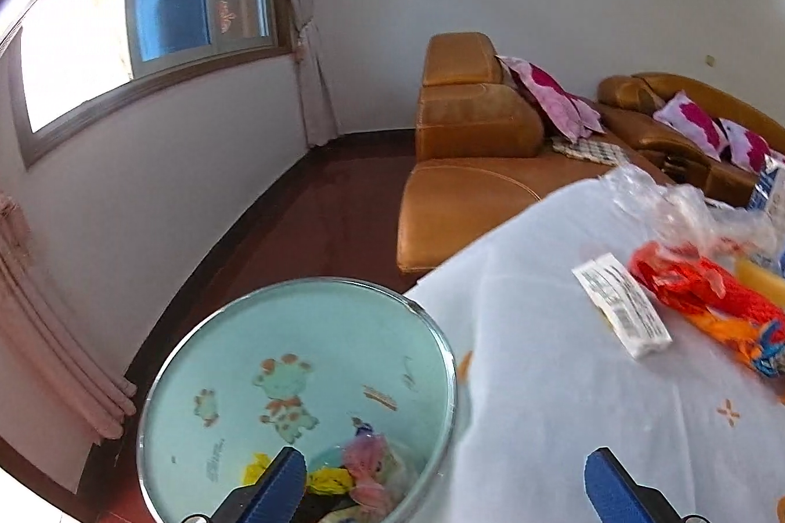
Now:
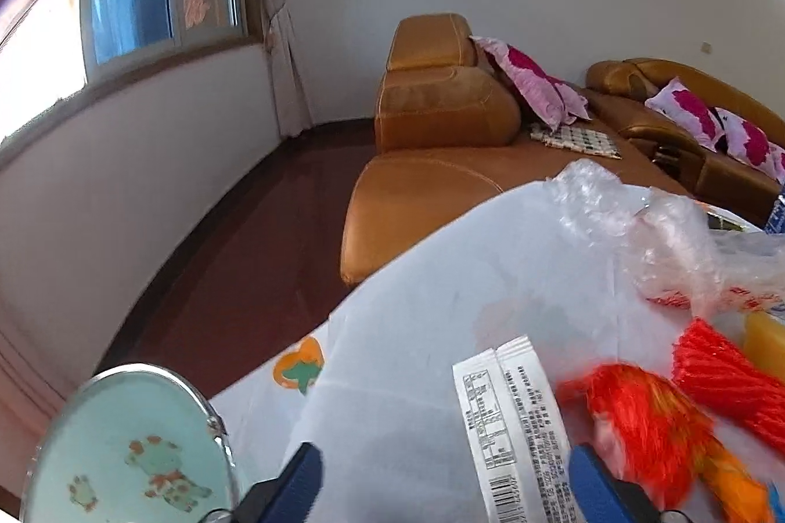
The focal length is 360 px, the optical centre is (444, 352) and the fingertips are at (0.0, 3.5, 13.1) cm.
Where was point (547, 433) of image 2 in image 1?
[635, 292]
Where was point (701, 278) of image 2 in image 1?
[702, 232]
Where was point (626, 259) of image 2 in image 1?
[655, 222]
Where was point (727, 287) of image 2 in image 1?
[719, 237]
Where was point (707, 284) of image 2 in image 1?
[706, 235]
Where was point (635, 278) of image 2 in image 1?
[660, 234]
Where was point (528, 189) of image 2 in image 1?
[588, 183]
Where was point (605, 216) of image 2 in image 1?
[642, 196]
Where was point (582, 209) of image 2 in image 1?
[628, 193]
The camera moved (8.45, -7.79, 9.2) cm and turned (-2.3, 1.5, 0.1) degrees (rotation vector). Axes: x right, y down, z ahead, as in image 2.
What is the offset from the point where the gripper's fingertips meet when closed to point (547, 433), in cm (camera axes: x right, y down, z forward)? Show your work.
Match in image 1: (635, 292)
Lens distortion: too large to triangulate
Depth by eye ≈ 12.1 cm
Right of the camera ≈ 3.7 cm
Down from the camera ≈ 2.9 cm
From the fingertips = (right, down, depth) - fingertips = (3.7, 2.9, 12.1) - (0.0, 3.5, 13.1) = (3.7, -0.6, -1.0) cm
Between the fingers? maybe
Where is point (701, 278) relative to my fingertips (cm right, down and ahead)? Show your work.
Match in image 1: (702, 232)
Lens distortion: too large to triangulate
Depth by eye ≈ 15.3 cm
Right of the camera ≈ 13.8 cm
Down from the camera ≈ -4.0 cm
From the fingertips = (right, down, depth) - fingertips = (13.8, -4.0, 15.3) - (0.0, 3.5, 13.1) = (13.8, -7.5, 2.2) cm
Between the fingers? no
